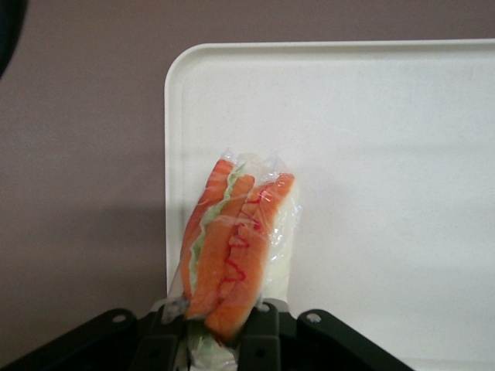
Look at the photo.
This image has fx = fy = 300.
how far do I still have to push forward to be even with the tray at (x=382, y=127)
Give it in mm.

About 82 mm.

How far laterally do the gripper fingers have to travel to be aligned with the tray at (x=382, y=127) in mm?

Right: 115 mm.

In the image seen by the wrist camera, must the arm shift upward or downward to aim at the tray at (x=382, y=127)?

Up.

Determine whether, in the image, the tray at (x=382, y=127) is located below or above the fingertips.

Above.

